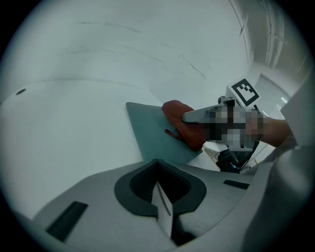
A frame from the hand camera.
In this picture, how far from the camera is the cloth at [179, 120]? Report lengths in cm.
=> 19cm
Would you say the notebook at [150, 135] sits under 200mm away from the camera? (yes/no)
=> yes
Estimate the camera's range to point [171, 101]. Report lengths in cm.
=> 21cm
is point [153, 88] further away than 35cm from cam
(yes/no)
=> yes
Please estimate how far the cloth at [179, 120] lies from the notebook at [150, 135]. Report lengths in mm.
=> 84mm
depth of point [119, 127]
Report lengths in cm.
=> 16cm
